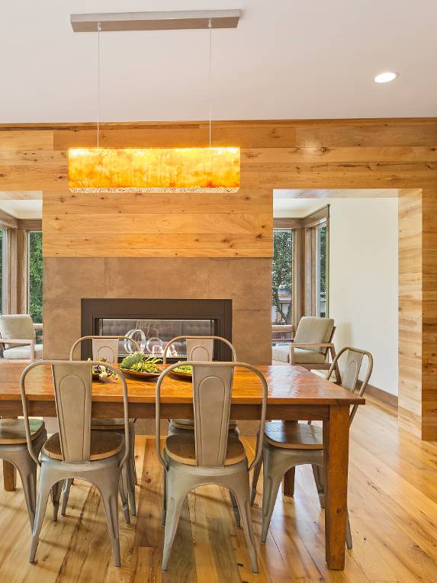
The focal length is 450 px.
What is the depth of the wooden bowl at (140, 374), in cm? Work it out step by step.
Edges: (121, 370), (160, 373)
True size ≈ 20.7 cm
Apparent size = √((160 - 121)² + (373 - 370)²) = 39 px
Depth = focal length · true size / apparent size = 450 · 20.7 / 39 = 238.8 cm
